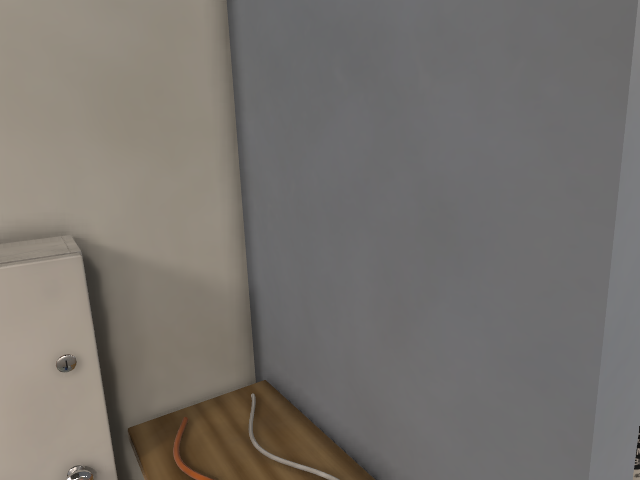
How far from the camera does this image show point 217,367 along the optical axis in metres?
0.818

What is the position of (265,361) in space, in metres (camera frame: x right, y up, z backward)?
(-0.098, -0.219, -0.813)

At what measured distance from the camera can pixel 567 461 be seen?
34.7 cm

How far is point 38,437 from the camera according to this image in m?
0.535

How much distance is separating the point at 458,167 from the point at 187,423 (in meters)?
0.565

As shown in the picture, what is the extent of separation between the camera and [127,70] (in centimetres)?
66.0

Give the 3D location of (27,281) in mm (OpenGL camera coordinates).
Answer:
(-327, -46, -504)

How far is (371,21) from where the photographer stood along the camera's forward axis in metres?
0.454

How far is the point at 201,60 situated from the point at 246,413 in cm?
56.6

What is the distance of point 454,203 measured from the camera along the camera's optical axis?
1.315 feet

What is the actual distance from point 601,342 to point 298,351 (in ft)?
1.509

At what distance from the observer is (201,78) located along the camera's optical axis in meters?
0.721

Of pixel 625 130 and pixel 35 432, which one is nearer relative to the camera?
pixel 625 130

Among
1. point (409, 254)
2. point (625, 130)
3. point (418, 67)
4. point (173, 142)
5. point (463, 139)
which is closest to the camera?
point (625, 130)

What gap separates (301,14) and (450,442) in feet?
1.689

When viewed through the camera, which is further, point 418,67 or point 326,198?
point 326,198

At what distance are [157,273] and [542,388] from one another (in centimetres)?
58.2

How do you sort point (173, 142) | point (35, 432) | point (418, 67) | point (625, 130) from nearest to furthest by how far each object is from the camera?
point (625, 130) → point (418, 67) → point (35, 432) → point (173, 142)

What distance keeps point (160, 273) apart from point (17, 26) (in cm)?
38.7

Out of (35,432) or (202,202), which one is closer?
(35,432)

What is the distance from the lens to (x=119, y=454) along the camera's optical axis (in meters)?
0.744

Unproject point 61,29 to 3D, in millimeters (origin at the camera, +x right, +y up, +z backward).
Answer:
(-349, 284, -608)

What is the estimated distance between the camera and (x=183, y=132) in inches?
28.30
